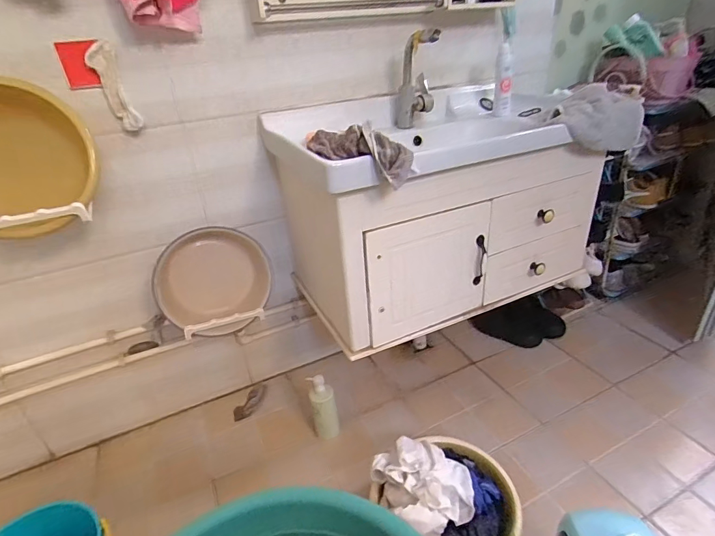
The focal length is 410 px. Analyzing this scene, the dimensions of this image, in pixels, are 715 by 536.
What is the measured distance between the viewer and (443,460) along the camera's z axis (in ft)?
3.021

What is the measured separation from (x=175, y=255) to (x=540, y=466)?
1118 mm

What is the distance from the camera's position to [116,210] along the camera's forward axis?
102.1 centimetres

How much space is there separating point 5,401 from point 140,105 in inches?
34.21

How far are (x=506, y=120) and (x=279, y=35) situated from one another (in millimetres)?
678

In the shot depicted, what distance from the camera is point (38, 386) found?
113.4 centimetres

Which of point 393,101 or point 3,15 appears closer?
point 3,15

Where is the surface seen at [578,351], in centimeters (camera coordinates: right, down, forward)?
(88.8, 33.6, 164.7)

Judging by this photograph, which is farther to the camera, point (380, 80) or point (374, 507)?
point (380, 80)

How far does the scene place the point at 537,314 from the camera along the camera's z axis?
5.350ft

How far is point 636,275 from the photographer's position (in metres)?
1.734

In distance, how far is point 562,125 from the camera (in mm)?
917

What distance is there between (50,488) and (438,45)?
5.606 ft

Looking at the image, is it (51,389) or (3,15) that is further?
(51,389)

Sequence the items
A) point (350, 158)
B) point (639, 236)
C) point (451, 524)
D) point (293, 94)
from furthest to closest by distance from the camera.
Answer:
point (639, 236)
point (293, 94)
point (451, 524)
point (350, 158)

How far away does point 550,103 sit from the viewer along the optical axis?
1236 millimetres

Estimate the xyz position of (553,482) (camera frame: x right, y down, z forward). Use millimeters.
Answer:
(514, 564, 1074)

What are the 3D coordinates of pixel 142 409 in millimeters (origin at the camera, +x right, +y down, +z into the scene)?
(-701, 463, 1340)

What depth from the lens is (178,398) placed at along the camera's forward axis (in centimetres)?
137.9

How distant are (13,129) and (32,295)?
0.421 metres

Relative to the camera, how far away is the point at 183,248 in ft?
3.464

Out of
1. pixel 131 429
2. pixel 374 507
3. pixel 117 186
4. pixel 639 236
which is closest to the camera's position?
pixel 374 507

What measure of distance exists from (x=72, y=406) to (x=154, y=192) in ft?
2.393
